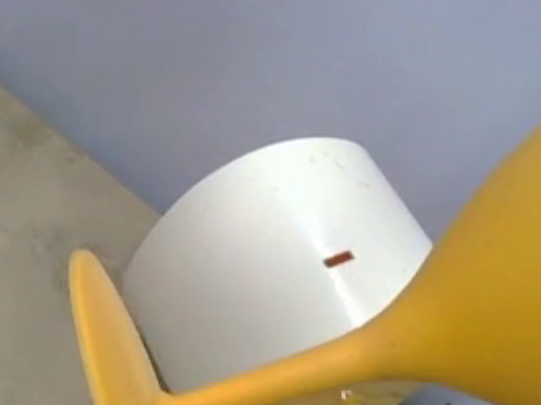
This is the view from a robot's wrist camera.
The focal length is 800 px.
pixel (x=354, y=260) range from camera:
570 millimeters.
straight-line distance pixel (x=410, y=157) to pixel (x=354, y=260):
255 millimeters.
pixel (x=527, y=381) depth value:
156 millimeters.
